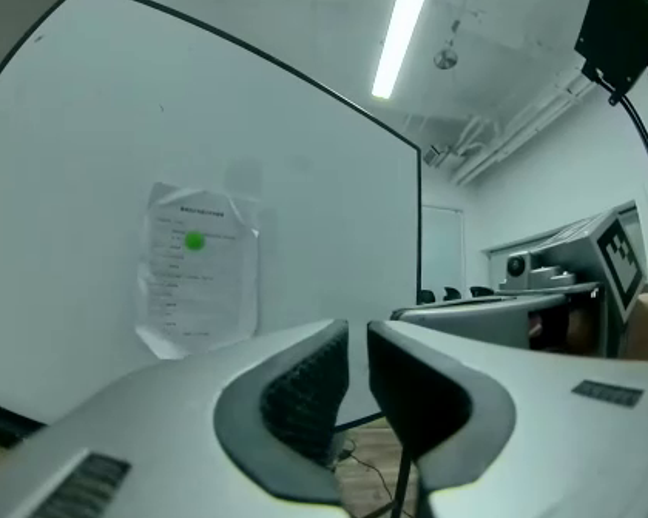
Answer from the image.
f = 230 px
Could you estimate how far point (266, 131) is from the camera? 0.46 m
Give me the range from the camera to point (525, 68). 1.43 m
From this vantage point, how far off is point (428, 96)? 2.27 m
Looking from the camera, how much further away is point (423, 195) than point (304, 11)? 1.63 m
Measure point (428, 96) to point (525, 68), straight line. 1.26 m
